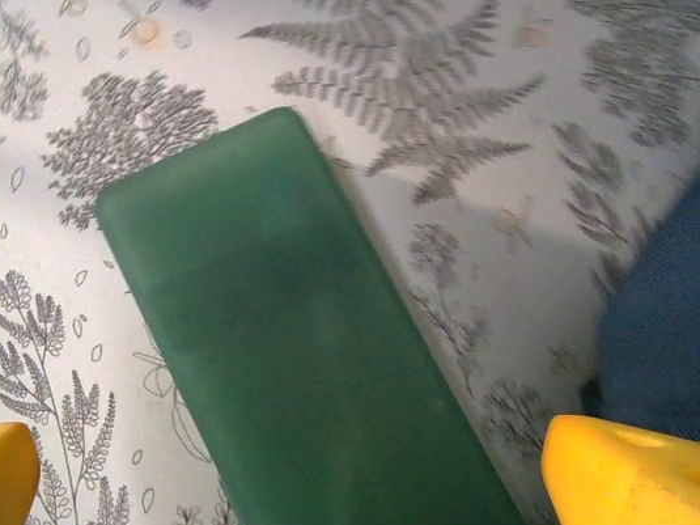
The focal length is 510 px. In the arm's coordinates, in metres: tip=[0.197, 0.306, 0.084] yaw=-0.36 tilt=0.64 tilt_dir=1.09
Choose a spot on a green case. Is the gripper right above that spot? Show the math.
Green case: pixel (281, 330)
Going straight down, the gripper lands at: (273, 412)
Offset right in the image ≈ 0.003 m
Offset up in the image ≈ 0.024 m
Image right, in the arm's axes = (cos(yaw), sin(yaw)) = (cos(-0.36), sin(-0.36)) = (0.936, -0.352)
Image up, in the arm's axes = (-sin(yaw), cos(yaw)) = (0.352, 0.936)
Move = offset right × image right + offset up × image up = 0.003 × (0.936, -0.352) + 0.024 × (0.352, 0.936) = (0.011, 0.021) m
New position = tip + move = (0.197, 0.306) + (0.011, 0.021) = (0.208, 0.327) m
Length of the move = √(0.011² + 0.021²) = 0.024 m
Lined up (within 0.02 m)? 0.024 ≥ 0.02, so no
